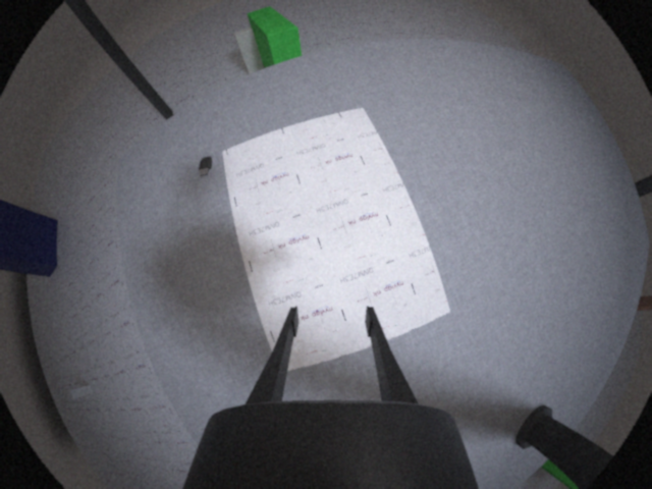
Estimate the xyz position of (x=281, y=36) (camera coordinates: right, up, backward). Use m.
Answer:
(-0.222, 1.046, -0.751)

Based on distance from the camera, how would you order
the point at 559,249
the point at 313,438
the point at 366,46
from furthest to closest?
1. the point at 366,46
2. the point at 559,249
3. the point at 313,438

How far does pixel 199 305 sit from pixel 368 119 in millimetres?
331

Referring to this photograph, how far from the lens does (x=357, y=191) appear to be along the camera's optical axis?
254 mm

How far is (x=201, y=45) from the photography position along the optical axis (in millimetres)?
1411

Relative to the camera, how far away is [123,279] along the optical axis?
1.006 m

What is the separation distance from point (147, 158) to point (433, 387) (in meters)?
0.555

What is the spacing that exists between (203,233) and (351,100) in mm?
280

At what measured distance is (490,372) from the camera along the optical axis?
0.683ft

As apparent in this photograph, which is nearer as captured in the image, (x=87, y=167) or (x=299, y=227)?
(x=299, y=227)

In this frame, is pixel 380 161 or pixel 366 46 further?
pixel 366 46

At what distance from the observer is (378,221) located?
247 mm

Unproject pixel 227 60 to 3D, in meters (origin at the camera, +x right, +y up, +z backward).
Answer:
(-0.836, 1.565, -1.301)

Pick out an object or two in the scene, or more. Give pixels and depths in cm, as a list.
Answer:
- plug (205, 165): 26.0 cm

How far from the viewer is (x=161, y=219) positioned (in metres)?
0.257

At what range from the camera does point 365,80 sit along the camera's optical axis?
288 mm

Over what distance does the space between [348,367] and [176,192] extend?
0.323 m

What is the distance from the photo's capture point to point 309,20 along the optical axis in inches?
54.79
